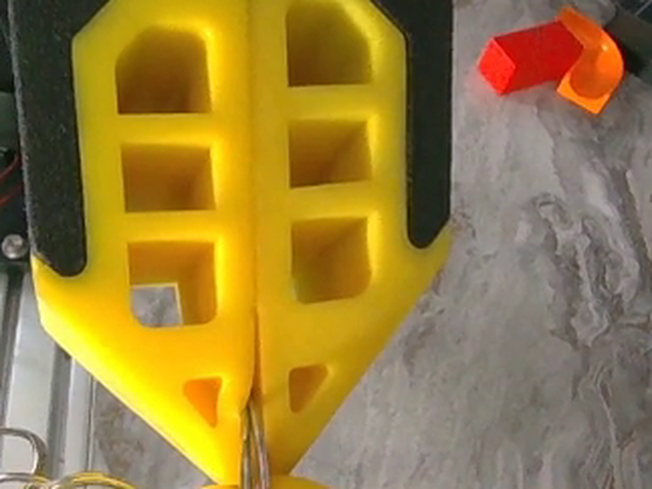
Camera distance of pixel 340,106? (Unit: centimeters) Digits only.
9.2
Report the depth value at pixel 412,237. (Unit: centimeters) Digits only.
9.8
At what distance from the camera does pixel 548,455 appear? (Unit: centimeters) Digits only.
41.7
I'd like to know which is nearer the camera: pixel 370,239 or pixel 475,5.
pixel 370,239
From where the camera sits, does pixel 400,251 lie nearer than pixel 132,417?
yes
